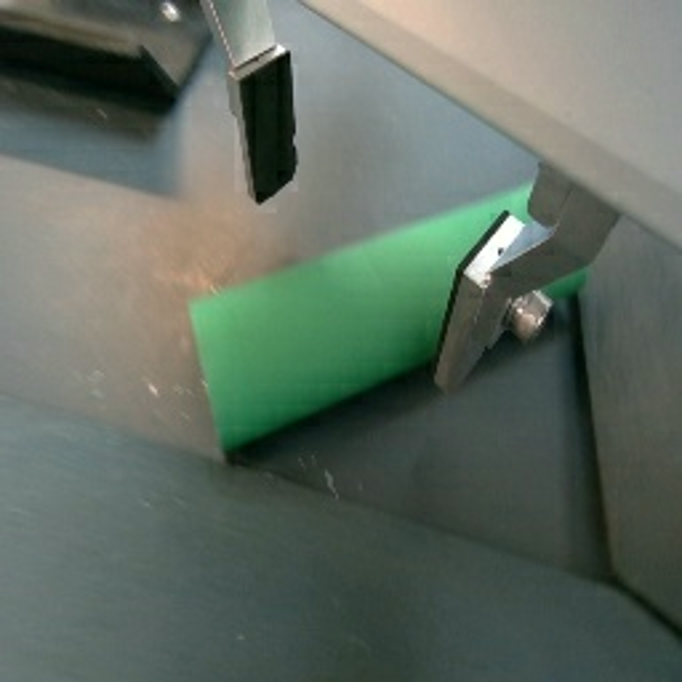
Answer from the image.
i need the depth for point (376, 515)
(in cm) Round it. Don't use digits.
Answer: thirteen centimetres
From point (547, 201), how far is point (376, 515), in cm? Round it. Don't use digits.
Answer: eight centimetres
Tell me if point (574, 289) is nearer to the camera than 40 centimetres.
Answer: yes
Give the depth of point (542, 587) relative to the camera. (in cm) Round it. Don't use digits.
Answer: twelve centimetres
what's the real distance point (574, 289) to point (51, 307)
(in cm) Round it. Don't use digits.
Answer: twenty-two centimetres
